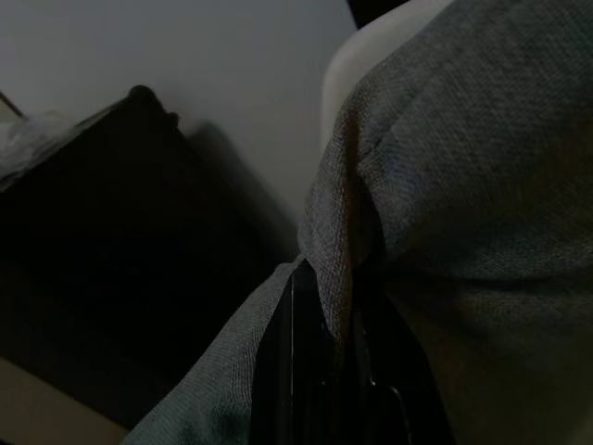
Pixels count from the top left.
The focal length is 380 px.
distance camera the spot at pixel x=198, y=411
(in centimeters) Answer in a sentence. Answer: The depth of the spot at pixel x=198, y=411 is 10.5 cm.
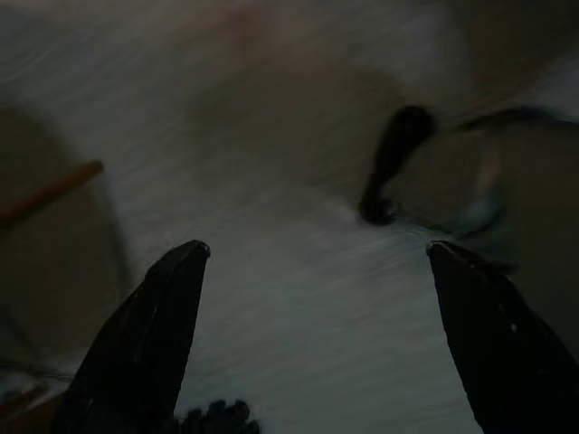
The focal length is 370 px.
distance camera the spot at pixel x=404, y=107
(in centimeters) Answer in a sentence. Answer: The depth of the spot at pixel x=404, y=107 is 55.4 cm.
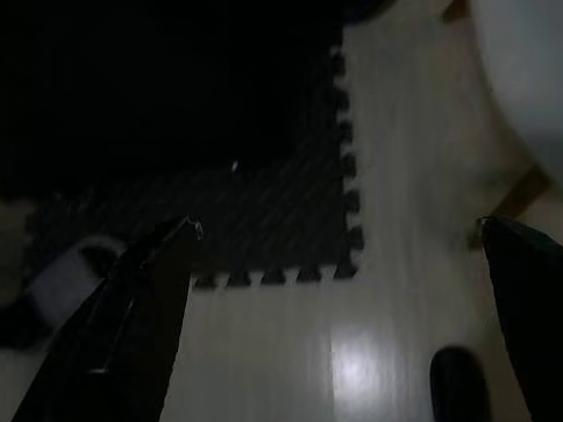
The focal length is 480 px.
distance camera the spot at pixel x=316, y=206
(in centimeters) Answer in a sentence. Answer: The depth of the spot at pixel x=316, y=206 is 67.2 cm.
